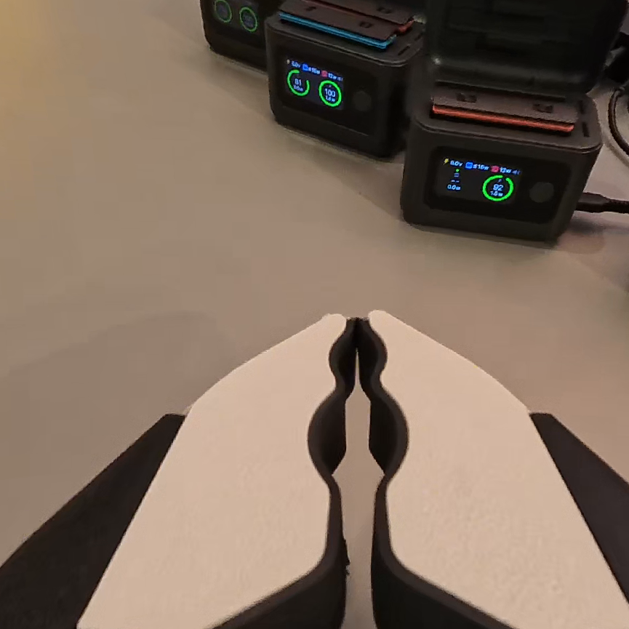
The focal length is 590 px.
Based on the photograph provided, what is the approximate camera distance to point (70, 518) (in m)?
0.08

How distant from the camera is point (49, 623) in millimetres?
65

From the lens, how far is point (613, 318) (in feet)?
0.75

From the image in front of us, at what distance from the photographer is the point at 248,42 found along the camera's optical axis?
35.4 centimetres

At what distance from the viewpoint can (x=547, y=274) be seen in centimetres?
24.7

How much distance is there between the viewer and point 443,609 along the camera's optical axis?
6.3cm

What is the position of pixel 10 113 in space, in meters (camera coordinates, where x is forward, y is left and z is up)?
(0.327, 0.155, 0.101)

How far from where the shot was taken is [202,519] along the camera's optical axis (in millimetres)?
77

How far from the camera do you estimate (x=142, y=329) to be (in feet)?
0.74

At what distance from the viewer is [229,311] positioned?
0.23 metres
